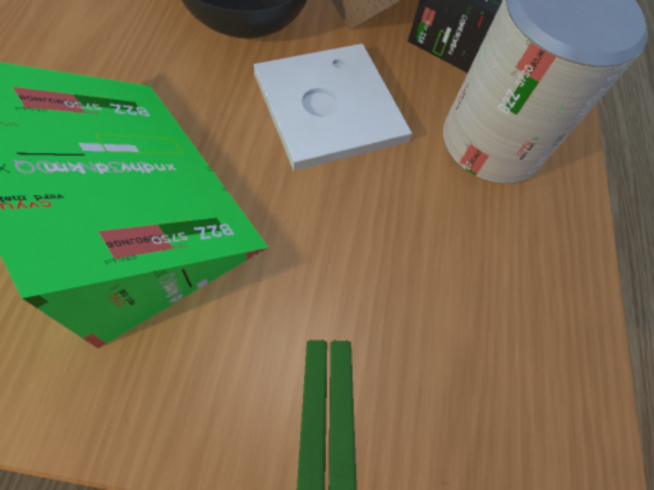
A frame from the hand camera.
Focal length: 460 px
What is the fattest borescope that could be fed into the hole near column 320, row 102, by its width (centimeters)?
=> 2.6
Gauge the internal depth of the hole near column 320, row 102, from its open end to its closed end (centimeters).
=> 0.5
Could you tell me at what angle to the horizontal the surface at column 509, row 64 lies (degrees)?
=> 90
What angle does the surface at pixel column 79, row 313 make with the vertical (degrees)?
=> 0
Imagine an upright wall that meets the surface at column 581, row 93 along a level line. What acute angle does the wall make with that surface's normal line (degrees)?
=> 90
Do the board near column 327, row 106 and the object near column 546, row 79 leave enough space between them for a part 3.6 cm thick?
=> No
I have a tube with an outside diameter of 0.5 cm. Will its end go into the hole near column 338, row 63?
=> Yes
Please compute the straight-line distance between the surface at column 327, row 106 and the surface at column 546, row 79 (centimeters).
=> 14.5
